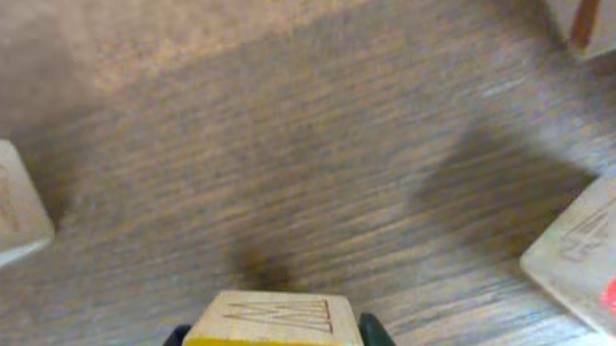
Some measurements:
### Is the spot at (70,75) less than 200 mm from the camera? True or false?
true

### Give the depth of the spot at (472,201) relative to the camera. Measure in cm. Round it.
It's about 12 cm away.

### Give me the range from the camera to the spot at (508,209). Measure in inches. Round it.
Approximately 5 in.

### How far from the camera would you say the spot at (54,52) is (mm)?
I'd estimate 117 mm.

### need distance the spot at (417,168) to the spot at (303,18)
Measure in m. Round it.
About 0.05 m apart.

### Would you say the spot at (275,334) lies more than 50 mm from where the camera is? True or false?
true

